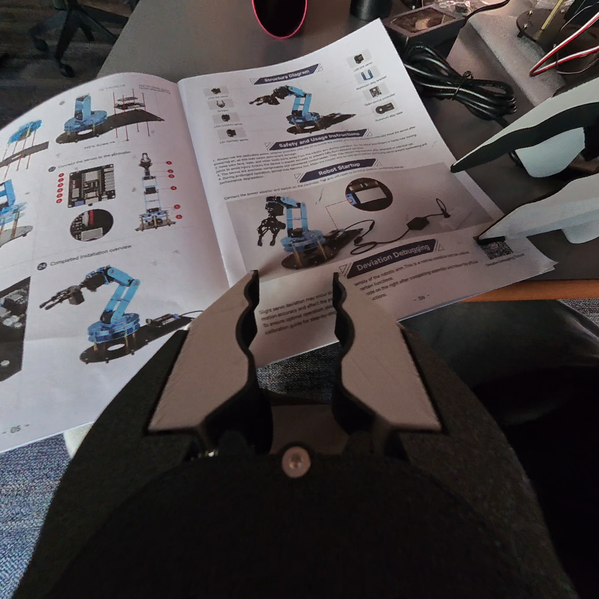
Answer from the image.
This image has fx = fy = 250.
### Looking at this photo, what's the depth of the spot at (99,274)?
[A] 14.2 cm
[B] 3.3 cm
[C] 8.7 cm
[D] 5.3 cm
A

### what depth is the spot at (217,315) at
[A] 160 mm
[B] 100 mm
B

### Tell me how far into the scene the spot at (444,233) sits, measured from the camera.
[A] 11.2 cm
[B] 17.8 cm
B

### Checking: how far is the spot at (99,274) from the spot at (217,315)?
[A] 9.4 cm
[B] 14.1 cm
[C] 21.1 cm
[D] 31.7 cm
A

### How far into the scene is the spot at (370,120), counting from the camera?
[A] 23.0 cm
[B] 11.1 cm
A

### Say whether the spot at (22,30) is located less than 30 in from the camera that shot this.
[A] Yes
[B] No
B

